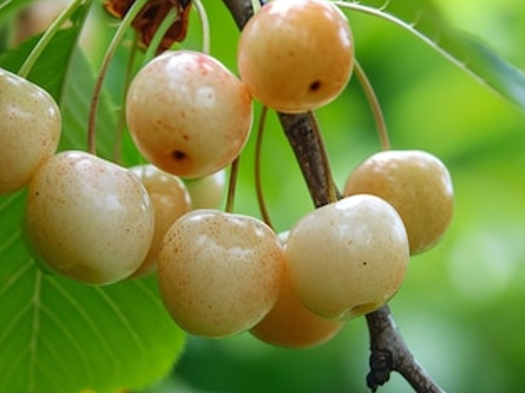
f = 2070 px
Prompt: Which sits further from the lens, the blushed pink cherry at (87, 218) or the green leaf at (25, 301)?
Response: the green leaf

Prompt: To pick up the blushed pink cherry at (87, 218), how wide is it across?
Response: 2.1 centimeters

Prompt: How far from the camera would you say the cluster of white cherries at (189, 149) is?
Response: 31.5 centimeters

